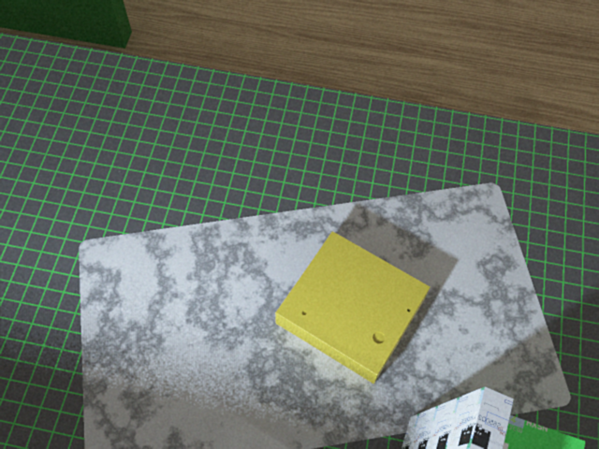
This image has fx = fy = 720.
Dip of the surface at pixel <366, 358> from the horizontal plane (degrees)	0
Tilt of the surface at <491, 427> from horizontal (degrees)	12
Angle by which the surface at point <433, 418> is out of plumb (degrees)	12
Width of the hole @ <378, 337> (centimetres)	1.7
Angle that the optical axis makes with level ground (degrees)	63
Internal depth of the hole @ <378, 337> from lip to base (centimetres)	0.4
